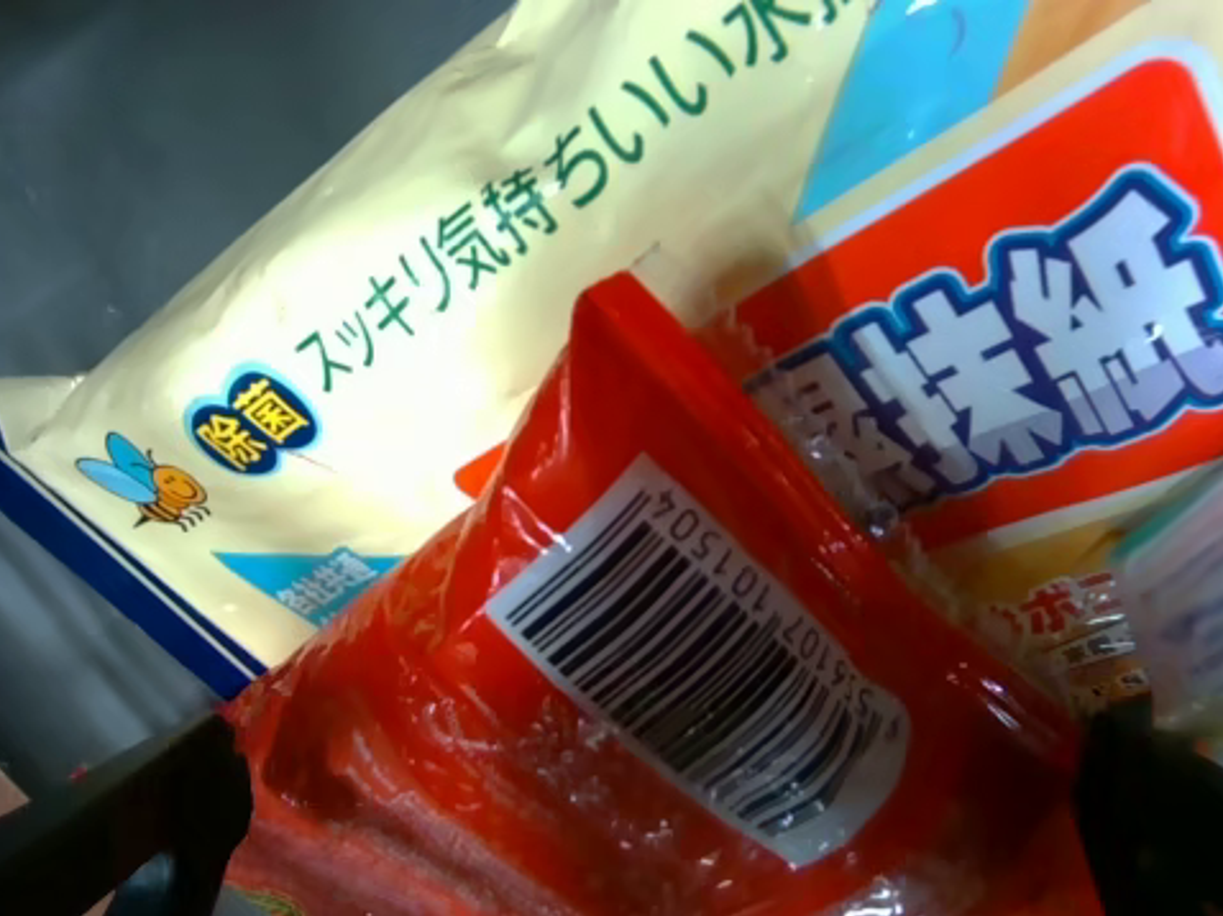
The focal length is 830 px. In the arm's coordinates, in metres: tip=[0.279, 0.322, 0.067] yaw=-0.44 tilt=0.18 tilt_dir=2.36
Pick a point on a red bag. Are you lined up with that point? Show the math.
Red bag: pixel (771, 789)
Where the gripper would land: (654, 756)
Gap right in the image: about 0.014 m
Gap up in the image: about 0.004 m
Image right, in the arm's axes = (cos(yaw), sin(yaw)) = (cos(-0.44), sin(-0.44)) = (0.905, -0.426)
Image up, in the arm's axes = (-sin(yaw), cos(yaw)) = (0.426, 0.905)
Move = gap right * image right + gap up * image up = 0.014 * (0.905, -0.426) + 0.004 * (0.426, 0.905) = (0.014, -0.002) m
New position = tip + move = (0.279, 0.322) + (0.014, -0.002) = (0.293, 0.320) m
Distance to move = sqrt(0.014^2 + (-0.002)^2) = 0.014 m
Lined up (within 0.02 m)? 0.014 < 0.02, so yes
